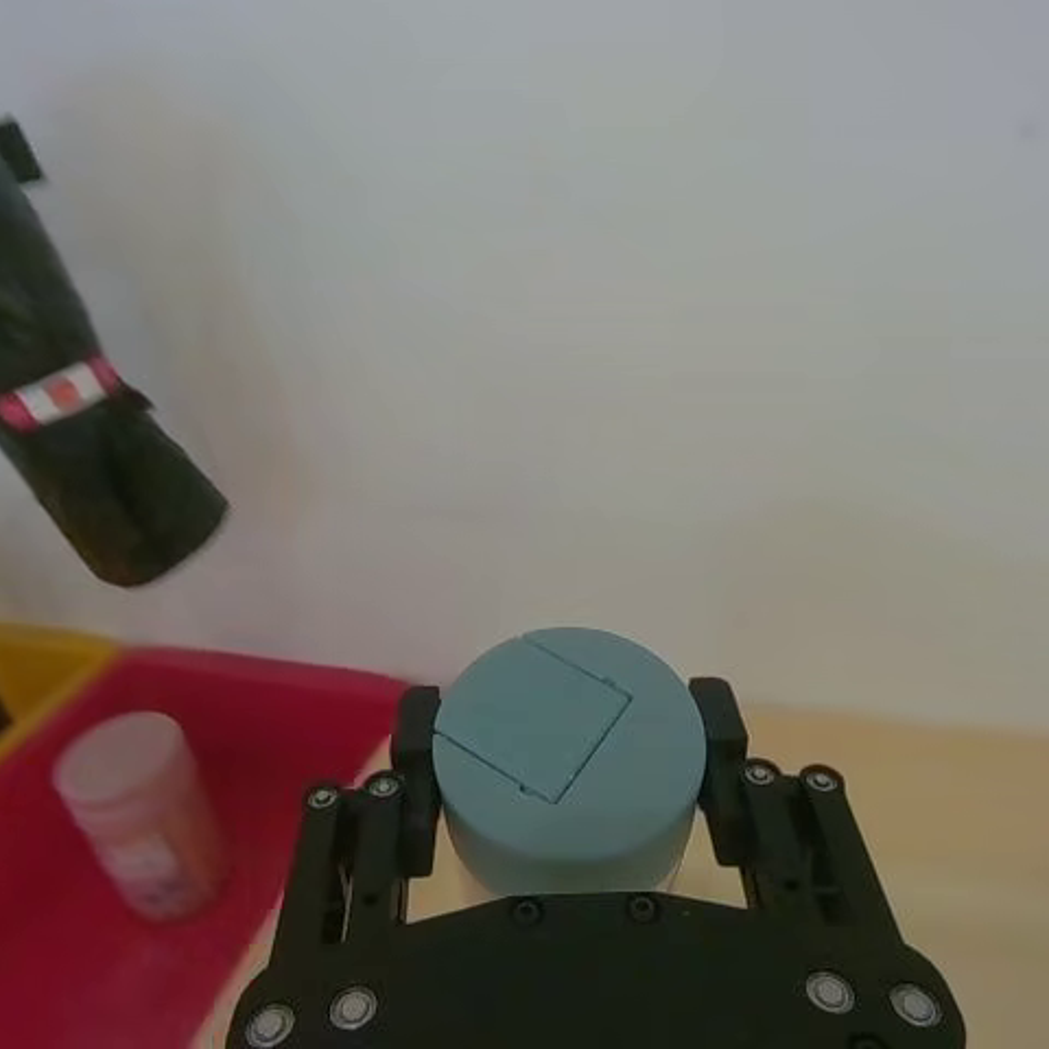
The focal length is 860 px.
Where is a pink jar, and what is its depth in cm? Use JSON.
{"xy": [127, 785], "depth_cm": 33.8}
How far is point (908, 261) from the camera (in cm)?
25.0
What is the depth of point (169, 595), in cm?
43.1
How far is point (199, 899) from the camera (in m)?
0.374
